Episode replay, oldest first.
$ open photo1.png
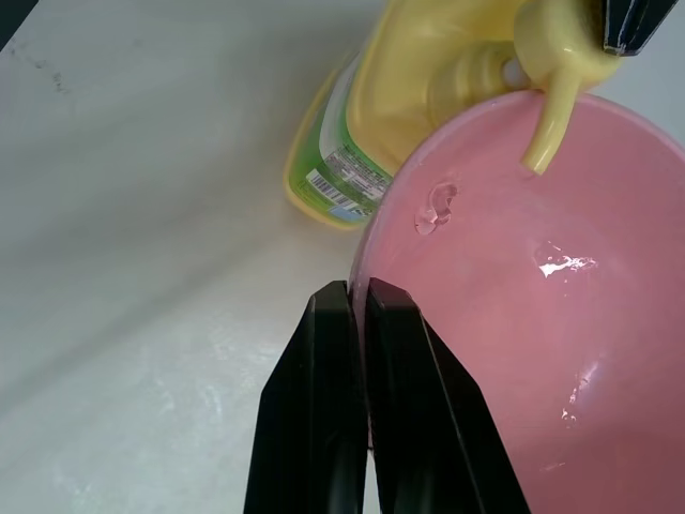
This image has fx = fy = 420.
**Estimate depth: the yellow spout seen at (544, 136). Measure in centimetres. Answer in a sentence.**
The camera is separated from the yellow spout seen at (544, 136) by 10.1 cm.

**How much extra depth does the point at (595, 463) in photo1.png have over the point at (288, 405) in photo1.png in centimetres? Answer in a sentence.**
The depth gap between the point at (288, 405) in photo1.png and the farther point at (595, 463) in photo1.png is 7.8 cm.

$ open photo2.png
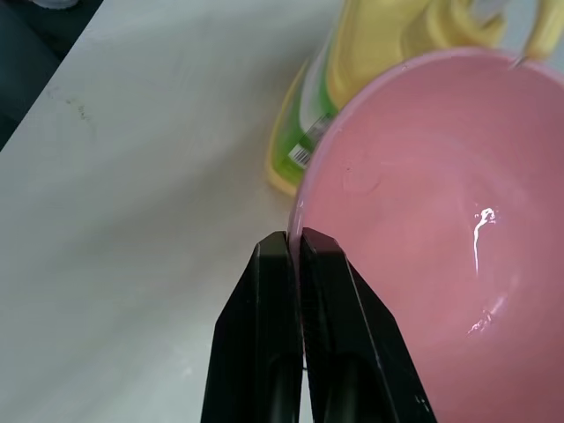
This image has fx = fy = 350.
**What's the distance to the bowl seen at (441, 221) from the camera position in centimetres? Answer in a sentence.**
The bowl seen at (441, 221) is at a depth of 14.1 cm.

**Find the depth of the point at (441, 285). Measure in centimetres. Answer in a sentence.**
The point at (441, 285) has a depth from the camera of 14.2 cm.

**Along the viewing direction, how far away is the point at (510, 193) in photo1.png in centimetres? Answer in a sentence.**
In camera coordinates, the point at (510, 193) in photo1.png has a depth of 13.2 cm.

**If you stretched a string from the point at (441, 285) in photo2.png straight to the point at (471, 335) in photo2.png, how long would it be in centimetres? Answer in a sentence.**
The Euclidean distance from the point at (441, 285) in photo2.png to the point at (471, 335) in photo2.png measures 2.5 cm.

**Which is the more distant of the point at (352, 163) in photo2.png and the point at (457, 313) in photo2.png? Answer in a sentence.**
Of the point at (352, 163) in photo2.png and the point at (457, 313) in photo2.png, the camera is farther from the point at (457, 313) in photo2.png.

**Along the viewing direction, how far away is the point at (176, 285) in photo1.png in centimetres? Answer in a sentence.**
Seen from the camera, the point at (176, 285) in photo1.png lies at a depth of 27.0 cm.

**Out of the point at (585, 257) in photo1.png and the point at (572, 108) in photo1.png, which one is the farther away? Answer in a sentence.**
Of the point at (585, 257) in photo1.png and the point at (572, 108) in photo1.png, the camera is farther from the point at (585, 257) in photo1.png.

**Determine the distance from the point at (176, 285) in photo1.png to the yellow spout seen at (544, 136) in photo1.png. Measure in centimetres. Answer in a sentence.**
The direct distance between the point at (176, 285) in photo1.png and the yellow spout seen at (544, 136) in photo1.png works out to 23.3 cm.

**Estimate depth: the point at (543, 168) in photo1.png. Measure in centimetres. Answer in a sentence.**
The camera sees the point at (543, 168) in photo1.png at a depth of 10.5 cm.

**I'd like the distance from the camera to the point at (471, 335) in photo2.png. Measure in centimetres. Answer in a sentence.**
The point at (471, 335) in photo2.png is at a depth of 14.3 cm.

